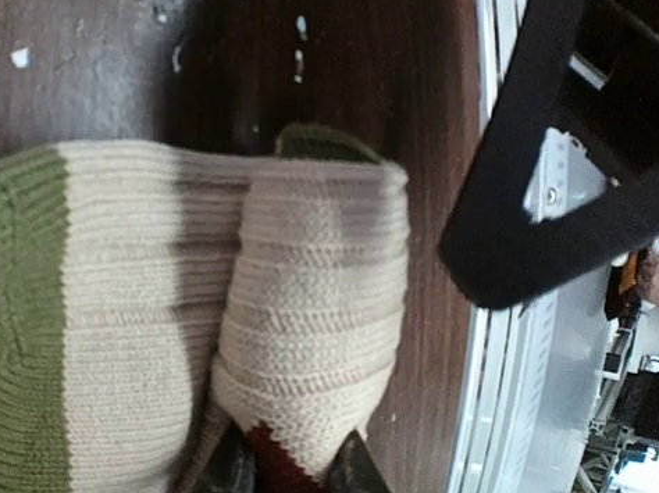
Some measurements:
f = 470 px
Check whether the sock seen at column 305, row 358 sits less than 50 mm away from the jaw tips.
Yes.
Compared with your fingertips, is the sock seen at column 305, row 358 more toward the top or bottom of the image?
Top.
